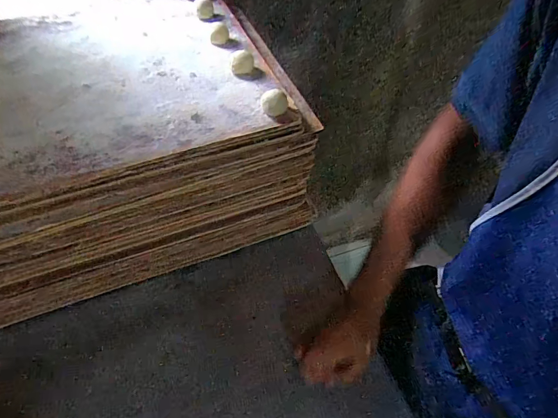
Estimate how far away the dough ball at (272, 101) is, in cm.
42.1
